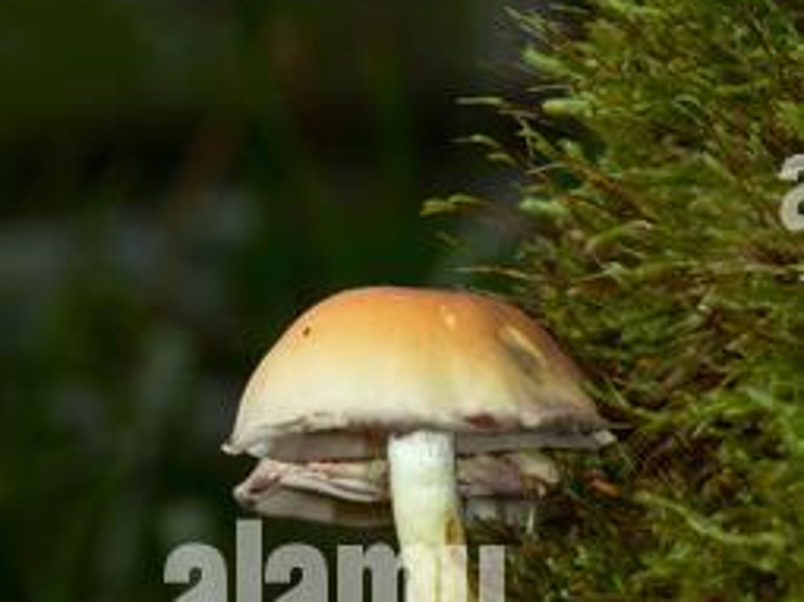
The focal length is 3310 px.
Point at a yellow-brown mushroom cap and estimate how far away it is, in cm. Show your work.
Pixel: (411, 379)
Edge pixels: (247, 386), (578, 373)
Span in the image = √((578 - 247)² + (386 - 373)²) = 331 px
Physical span ≈ 3.8 cm
Distance from the camera = focal length × physical span / span in the image = 3310 × 3.8 / 331 = 38.0 cm
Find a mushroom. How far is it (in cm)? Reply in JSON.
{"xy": [414, 439], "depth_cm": 39.3}
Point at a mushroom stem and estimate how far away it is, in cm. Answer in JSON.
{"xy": [436, 568], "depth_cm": 38.7}
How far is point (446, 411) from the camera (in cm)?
37.5
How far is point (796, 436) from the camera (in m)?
0.357
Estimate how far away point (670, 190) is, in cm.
38.5
